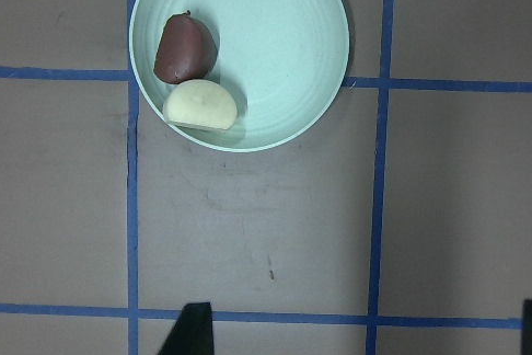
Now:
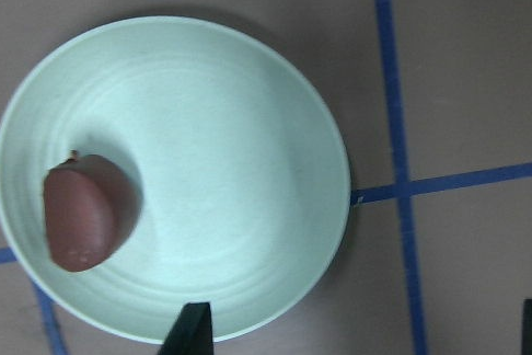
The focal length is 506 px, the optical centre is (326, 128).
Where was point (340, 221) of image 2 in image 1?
[339, 85]
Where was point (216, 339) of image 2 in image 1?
[244, 150]
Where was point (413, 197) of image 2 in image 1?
[390, 90]
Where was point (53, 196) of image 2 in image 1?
[167, 24]
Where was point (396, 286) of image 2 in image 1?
[369, 154]
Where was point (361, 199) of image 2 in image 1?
[354, 84]
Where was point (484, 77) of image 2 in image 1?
[449, 16]
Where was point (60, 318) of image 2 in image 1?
[139, 127]
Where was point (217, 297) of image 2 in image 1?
[247, 130]
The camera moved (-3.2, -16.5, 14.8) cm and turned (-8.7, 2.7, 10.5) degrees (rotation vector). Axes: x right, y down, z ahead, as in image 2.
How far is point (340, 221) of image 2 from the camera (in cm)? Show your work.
Match in image 1: (339, 85)
Lens distortion: small
Corrected for the turn = (339, 85) rotated by (8.7, -2.7, -10.5) degrees = (300, 7)
Disparity in y = 7 - 221 = -214 px
Pixels from centre = 7 - 128 = -121 px
Depth = (focal length * move down - pixels from centre * move ahead) / disparity = (506 * (-16.5) - (-121) * 14.8) / (-214) = (-8349 - (-1790.8)) / (-214) = -6558.2 / (-214) = 30.6 cm
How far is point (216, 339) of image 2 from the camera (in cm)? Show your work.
Match in image 1: (244, 150)
Lens distortion: small
Corrected for the turn = (244, 150) rotated by (8.7, -2.7, -10.5) degrees = (218, 90)
Disparity in y = 90 - 339 = -249 px
Pixels from centre = 90 - 128 = -38 px
Depth = (focal length * move down - pixels from centre * move ahead) / disparity = (506 * (-16.5) - (-38) * 14.8) / (-249) = (-8349 - (-562.4)) / (-249) = -7786.6 / (-249) = 31.3 cm
